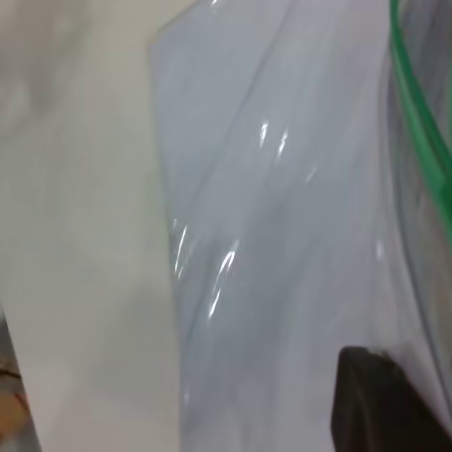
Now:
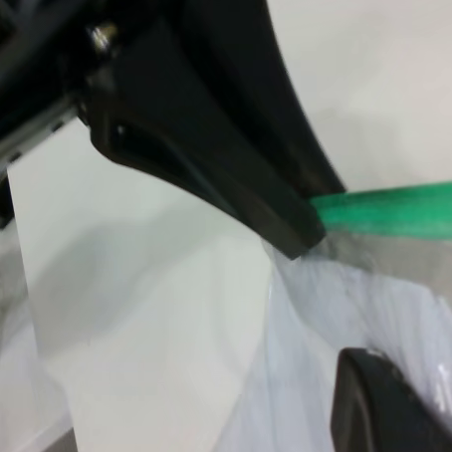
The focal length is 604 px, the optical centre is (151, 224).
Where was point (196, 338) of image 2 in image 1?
[75, 132]
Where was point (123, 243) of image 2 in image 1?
[5, 55]
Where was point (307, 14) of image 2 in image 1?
out of view
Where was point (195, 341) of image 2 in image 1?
[74, 137]
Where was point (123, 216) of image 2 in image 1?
[3, 26]
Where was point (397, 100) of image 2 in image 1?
out of view
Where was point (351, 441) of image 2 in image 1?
on the gripper
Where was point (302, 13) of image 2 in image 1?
out of view
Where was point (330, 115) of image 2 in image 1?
out of view
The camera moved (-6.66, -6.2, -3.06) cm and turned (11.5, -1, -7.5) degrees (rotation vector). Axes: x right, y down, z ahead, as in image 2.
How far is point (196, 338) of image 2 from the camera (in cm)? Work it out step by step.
Match in image 1: (75, 132)
Lens distortion: small
With the camera's turn undone = (75, 132) rotated by (-11.5, 1, 7.5) degrees = (91, 245)
Disparity in x = 91 - 196 = -105 px
Pixels from centre = 91 - 151 = -60 px
Depth = (focal length * move right - pixels from centre * move ahead) / disparity = (604 * (-6.66) - (-60) * (-3.06)) / (-105) = (-4022.64 - 183.6) / (-105) = -4206.24 / (-105) = 40.1 cm
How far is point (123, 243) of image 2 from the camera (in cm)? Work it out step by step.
Match in image 1: (5, 55)
Lens distortion: small
With the camera's turn undone = (5, 55) rotated by (-11.5, 1, 7.5) degrees = (36, 164)
Disparity in x = 36 - 123 = -87 px
Pixels from centre = 36 - 151 = -115 px
Depth = (focal length * move right - pixels from centre * move ahead) / disparity = (604 * (-6.66) - (-115) * (-3.06)) / (-87) = (-4022.64 - 351.9) / (-87) = -4374.54 / (-87) = 50.3 cm
